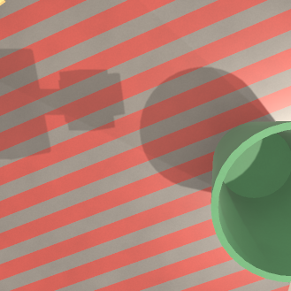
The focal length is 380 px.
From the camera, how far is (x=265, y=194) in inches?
9.07

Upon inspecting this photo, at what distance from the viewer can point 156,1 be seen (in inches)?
8.49

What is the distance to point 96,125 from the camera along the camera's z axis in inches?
9.08

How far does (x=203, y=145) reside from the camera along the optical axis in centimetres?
23.0

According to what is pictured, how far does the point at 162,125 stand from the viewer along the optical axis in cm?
22.9

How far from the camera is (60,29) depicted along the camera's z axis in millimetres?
221

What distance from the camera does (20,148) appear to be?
235mm

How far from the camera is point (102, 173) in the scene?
23.6 centimetres

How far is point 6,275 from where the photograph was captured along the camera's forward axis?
25.3 cm

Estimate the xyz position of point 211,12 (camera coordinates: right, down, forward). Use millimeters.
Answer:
(36, -74, 216)

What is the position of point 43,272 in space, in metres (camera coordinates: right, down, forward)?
(-0.068, 0.084, 0.251)
